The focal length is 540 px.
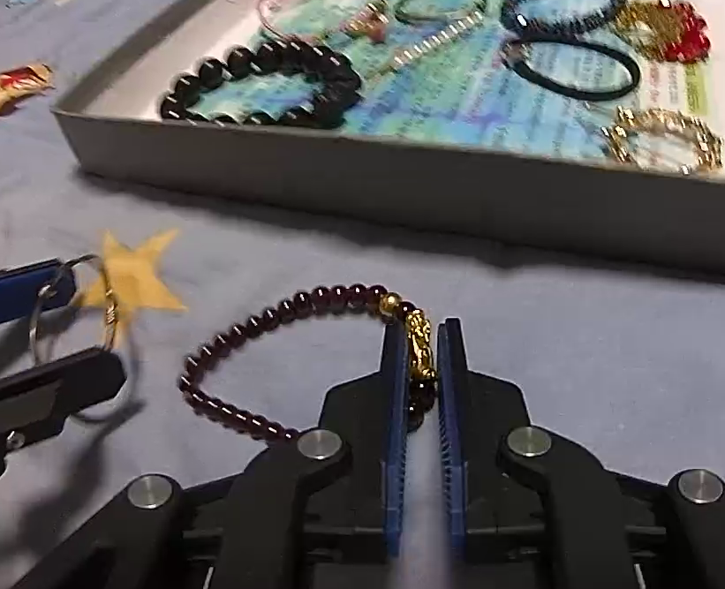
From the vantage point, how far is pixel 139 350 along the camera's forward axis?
0.557ft

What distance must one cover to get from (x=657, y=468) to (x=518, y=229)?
0.072m

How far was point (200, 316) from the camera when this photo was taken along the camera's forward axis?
0.551 feet

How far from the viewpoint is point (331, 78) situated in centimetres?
20.7

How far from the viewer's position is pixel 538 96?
18.6 centimetres

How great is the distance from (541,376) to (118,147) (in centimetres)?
17.1

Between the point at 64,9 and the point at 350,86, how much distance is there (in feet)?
1.224

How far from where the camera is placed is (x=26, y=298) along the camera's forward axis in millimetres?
167

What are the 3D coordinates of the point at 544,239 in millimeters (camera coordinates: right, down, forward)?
(48, -14, 138)

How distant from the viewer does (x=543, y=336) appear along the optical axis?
12.8 cm

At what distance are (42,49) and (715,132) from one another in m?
0.455

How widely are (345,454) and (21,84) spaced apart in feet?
1.214

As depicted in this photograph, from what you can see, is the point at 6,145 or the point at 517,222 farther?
the point at 6,145

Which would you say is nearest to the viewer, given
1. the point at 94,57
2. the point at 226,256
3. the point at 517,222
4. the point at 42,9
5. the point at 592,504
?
the point at 592,504

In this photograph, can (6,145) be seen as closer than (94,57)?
Yes

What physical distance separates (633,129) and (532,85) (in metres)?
0.046

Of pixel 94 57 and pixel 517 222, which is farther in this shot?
pixel 94 57

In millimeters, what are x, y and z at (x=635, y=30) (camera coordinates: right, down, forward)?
(121, -114, 198)

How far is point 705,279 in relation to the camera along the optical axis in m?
0.121

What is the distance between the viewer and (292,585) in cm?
6.1

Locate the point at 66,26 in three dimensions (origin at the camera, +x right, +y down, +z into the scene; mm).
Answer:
(-256, -211, 367)

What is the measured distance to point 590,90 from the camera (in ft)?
0.583

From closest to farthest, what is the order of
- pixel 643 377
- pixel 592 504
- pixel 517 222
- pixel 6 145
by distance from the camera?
pixel 592 504 → pixel 643 377 → pixel 517 222 → pixel 6 145
